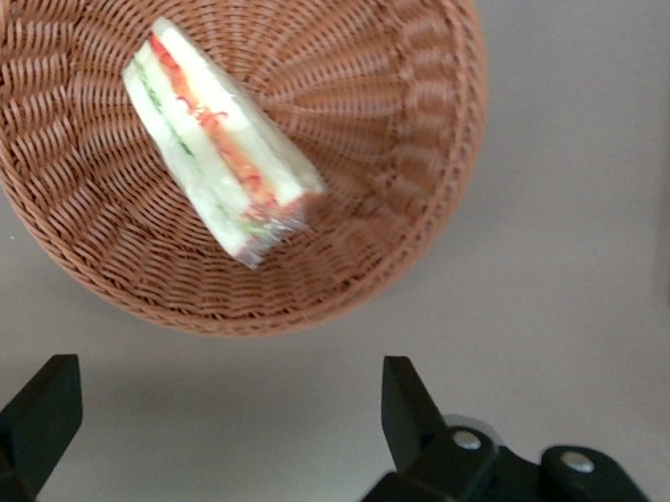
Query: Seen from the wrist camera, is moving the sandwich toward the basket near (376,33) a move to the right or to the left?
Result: Right.
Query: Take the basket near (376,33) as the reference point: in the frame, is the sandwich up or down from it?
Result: Down.
